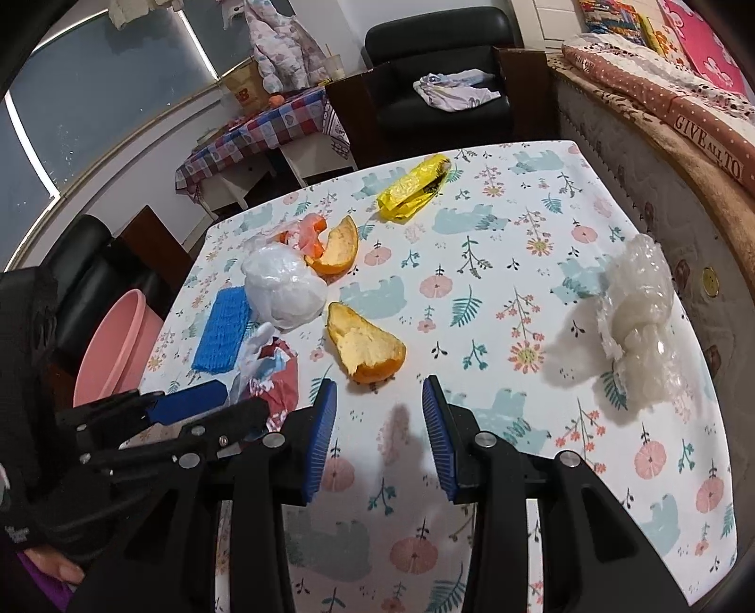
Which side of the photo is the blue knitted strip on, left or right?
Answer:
left
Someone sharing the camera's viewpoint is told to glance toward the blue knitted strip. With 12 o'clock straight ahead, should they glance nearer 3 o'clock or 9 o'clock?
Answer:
9 o'clock
